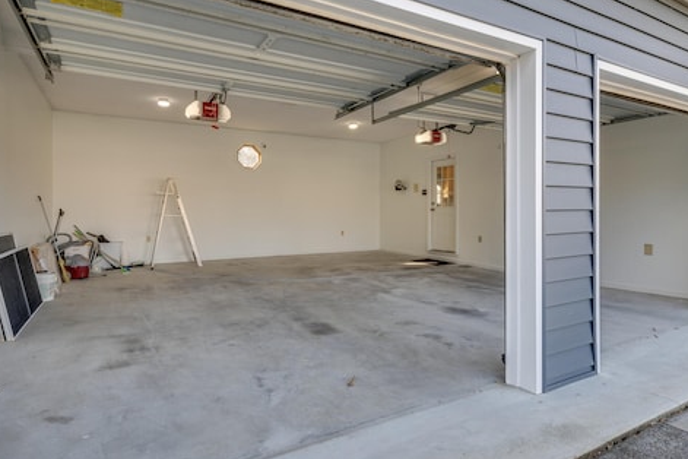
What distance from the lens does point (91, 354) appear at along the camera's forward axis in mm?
2844

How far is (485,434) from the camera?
6.08 feet

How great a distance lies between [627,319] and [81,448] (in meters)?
4.34

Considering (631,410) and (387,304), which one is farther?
(387,304)

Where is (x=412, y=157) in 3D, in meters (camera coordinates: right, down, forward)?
(1.46, -1.57, 8.69)

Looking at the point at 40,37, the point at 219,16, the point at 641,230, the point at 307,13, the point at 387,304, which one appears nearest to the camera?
the point at 307,13

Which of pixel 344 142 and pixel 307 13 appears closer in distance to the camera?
pixel 307 13

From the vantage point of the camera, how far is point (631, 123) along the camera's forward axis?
5.28 metres

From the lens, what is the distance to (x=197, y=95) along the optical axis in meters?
5.08

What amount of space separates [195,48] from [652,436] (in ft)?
12.6

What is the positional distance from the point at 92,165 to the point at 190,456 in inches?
254

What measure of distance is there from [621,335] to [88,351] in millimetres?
4124

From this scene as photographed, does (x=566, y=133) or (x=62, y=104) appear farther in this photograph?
(x=62, y=104)

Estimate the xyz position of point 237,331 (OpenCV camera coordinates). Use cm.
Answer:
(-91, 86, 344)

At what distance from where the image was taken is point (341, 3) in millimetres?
1615

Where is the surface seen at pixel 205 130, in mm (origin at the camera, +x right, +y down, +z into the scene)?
(-2655, -1889, 7545)

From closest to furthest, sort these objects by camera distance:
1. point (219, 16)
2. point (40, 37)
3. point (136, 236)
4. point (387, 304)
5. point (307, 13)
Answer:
point (307, 13)
point (219, 16)
point (40, 37)
point (387, 304)
point (136, 236)

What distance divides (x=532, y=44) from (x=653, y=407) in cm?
197

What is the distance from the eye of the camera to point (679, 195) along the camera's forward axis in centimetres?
493

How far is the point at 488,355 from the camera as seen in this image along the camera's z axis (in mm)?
2862

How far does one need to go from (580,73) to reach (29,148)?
5.80 metres

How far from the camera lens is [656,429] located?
1991mm

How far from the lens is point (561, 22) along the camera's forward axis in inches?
90.1
